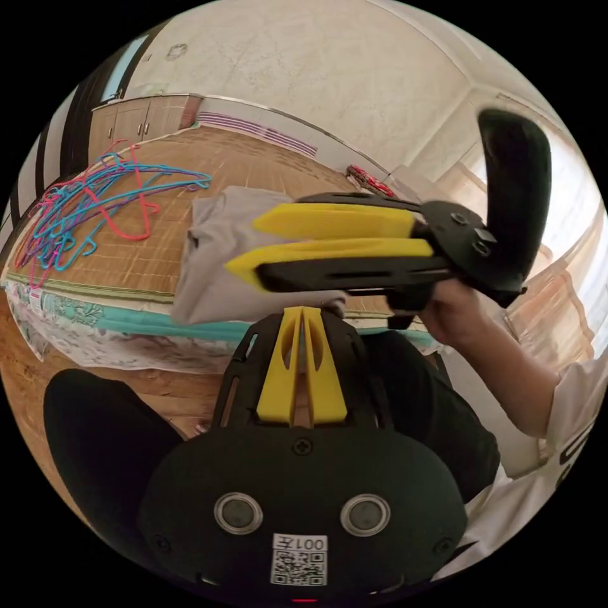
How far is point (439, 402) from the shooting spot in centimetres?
20.8

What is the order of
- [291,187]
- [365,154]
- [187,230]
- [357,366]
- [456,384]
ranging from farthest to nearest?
1. [365,154]
2. [456,384]
3. [291,187]
4. [187,230]
5. [357,366]

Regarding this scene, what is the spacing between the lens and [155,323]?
165 mm

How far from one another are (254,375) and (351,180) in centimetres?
213.8

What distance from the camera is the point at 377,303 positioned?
373 millimetres

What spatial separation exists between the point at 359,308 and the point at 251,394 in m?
0.294

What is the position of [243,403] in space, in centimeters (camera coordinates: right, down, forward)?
(-2.6, 3.8, 6.3)

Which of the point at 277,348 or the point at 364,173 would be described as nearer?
the point at 277,348

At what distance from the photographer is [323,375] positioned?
3.01 inches

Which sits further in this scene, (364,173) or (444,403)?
(364,173)

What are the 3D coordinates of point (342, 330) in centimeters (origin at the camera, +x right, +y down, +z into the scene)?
(2.0, 1.3, 9.9)

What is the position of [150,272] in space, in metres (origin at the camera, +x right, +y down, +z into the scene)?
(-0.212, -0.048, 0.182)

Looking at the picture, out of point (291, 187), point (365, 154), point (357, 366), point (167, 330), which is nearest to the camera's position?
point (357, 366)

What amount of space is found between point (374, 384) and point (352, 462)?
1.46 inches

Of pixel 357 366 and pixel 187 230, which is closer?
pixel 357 366

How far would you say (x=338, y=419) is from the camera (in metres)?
0.061

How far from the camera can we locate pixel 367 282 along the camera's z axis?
6.7 cm

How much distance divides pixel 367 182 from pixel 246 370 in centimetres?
191.1

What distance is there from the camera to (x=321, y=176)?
42.77 inches

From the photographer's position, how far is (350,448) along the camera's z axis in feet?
0.146

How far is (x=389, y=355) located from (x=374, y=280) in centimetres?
27.9

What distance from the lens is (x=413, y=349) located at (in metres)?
0.307
